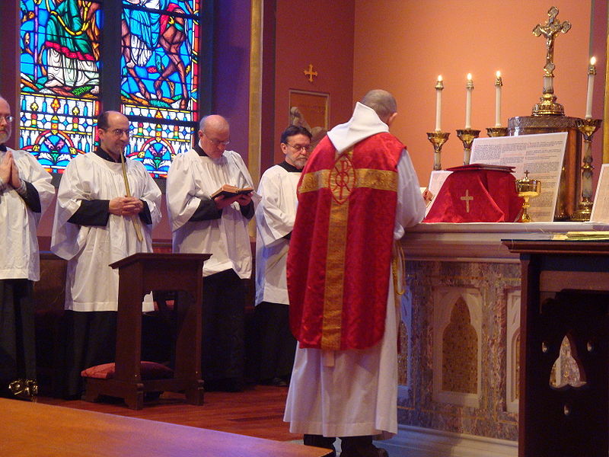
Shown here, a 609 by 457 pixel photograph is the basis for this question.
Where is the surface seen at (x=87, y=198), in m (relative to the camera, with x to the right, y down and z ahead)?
(-1.44, -0.20, 6.25)

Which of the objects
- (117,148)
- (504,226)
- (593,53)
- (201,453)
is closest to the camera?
(201,453)

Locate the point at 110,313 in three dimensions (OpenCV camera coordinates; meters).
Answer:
(-1.28, 0.56, 6.21)

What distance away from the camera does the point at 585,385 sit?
367 centimetres

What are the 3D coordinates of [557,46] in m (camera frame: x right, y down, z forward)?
(2.17, -1.56, 8.07)

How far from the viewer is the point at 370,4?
9.88 m

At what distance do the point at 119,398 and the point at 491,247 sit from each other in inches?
118

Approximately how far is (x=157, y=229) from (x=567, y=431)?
589 centimetres

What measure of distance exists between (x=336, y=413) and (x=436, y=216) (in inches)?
41.8

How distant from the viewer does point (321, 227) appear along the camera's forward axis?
164 inches

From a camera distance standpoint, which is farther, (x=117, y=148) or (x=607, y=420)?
(x=117, y=148)

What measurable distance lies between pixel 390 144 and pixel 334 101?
5.74 m

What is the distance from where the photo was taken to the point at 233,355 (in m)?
6.59

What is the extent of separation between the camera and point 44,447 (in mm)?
1145

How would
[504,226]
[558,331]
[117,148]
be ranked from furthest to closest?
[117,148], [504,226], [558,331]

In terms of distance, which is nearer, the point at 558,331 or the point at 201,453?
the point at 201,453

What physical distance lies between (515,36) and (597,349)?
17.5ft

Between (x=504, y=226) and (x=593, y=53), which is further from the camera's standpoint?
(x=593, y=53)

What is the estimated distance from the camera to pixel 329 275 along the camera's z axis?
4.13m

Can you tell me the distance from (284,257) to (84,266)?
4.96 ft

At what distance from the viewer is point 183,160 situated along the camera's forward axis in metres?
6.65

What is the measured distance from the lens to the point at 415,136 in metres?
9.27

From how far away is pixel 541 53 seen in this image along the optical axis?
8.27 metres
